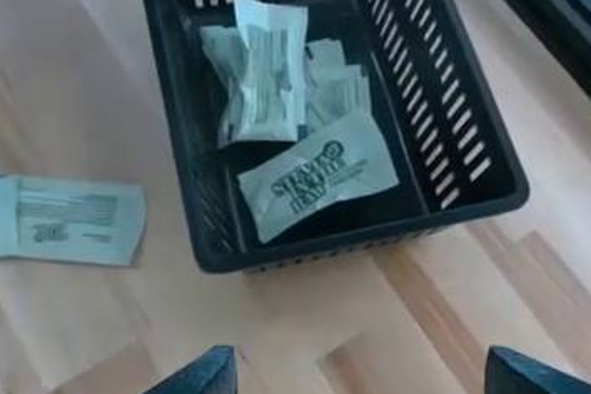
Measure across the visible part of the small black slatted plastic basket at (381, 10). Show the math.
Physical span ≈ 11.2 cm
Opposite edges: (170, 126), (478, 67)
Span in pixels = sqrt((478 - 170)^2 + (126 - 67)^2) = 314 px
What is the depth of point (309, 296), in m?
0.221
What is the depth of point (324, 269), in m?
0.225
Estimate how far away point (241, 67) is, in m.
0.231
